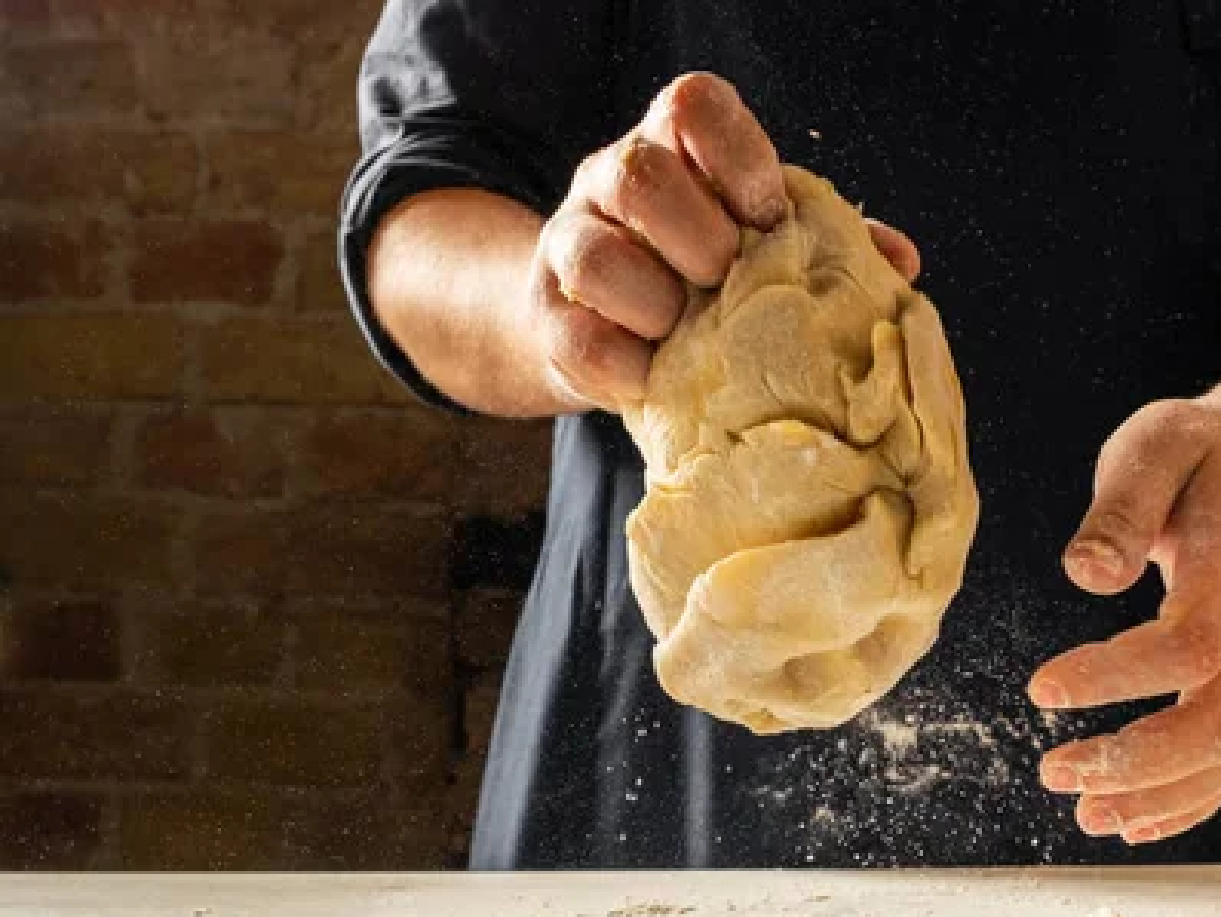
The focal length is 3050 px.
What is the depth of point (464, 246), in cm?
136.6
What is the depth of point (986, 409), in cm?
144.9
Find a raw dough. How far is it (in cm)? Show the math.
Location: (799, 479)
Opposite edges: (768, 731), (829, 185)
Size in the image = sqrt((829 - 768)^2 + (731 - 185)^2) = 549 px
True size: about 21.0 cm
Distance from the camera = focal length * true size / size in the image = 3050 * 21.0 / 549 = 116.7 cm
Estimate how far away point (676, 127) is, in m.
1.097
